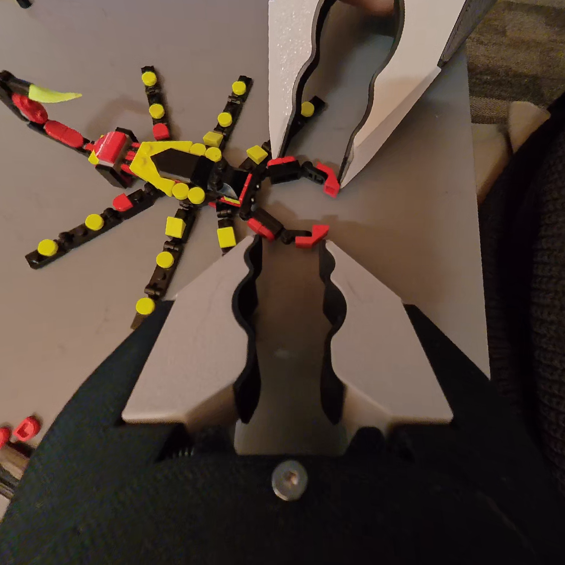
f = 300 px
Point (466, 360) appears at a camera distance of 75 mm.
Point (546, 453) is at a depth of 130 mm.
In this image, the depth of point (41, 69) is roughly 188 mm.
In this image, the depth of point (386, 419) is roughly 64 mm.
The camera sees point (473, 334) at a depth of 151 mm.
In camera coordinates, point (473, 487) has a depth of 52 mm.
